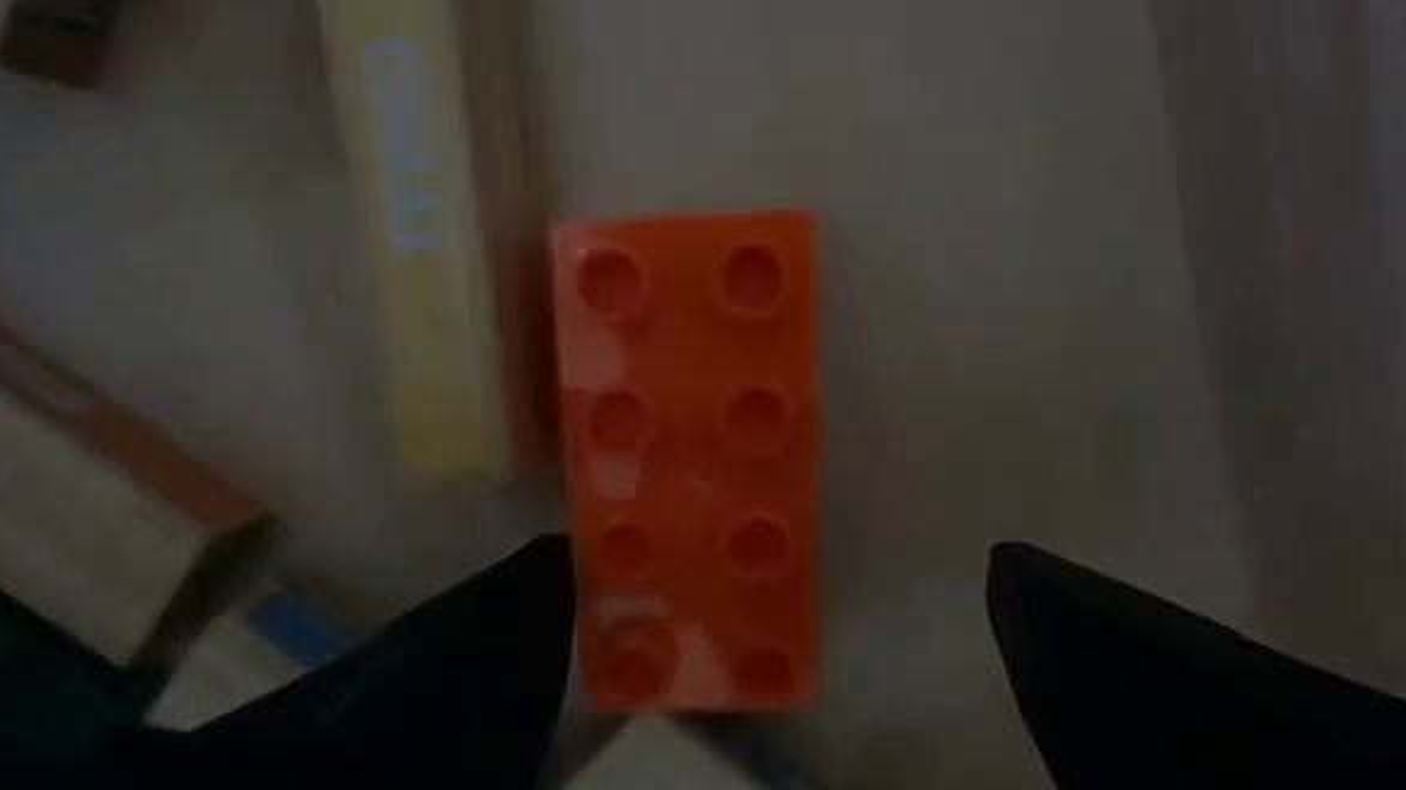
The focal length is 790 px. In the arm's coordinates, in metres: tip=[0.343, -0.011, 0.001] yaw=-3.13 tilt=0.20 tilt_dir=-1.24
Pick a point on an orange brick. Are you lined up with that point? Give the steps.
Orange brick: pixel (694, 489)
Going straight down, the gripper lands at: (788, 568)
Offset right in the picture ≈ -0.012 m
Offset up in the picture ≈ 0.015 m
Picture right, in the arm's axes = (cos(yaw), sin(yaw)) = (cos(-3.13), sin(-3.13)) = (-1.000, -0.012)
Picture up, in the arm's axes = (-sin(yaw), cos(yaw)) = (0.012, -1.000)
Move = offset right × picture right + offset up × picture up = -0.012 × (-1.000, -0.012) + 0.015 × (0.012, -1.000) = (0.012, -0.015) m
Goal = tip + move = (0.343, -0.011) + (0.012, -0.015) = (0.355, -0.026) m
Distance to move = √(0.012² + (-0.015)²) = 0.019 m
Lined up (within 0.02 m)? 0.019 < 0.02, so yes
